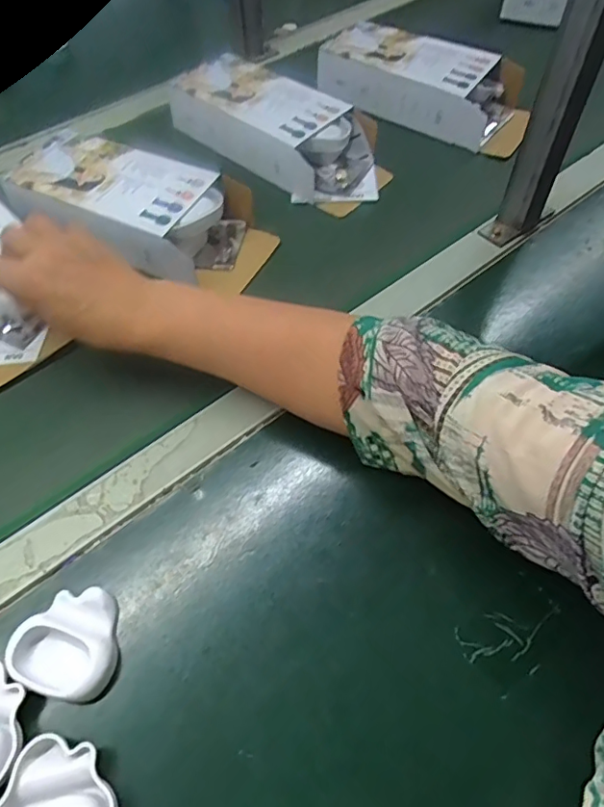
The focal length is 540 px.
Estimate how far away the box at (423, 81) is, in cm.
60.3
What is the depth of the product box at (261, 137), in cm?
57.2
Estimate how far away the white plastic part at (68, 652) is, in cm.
32.3
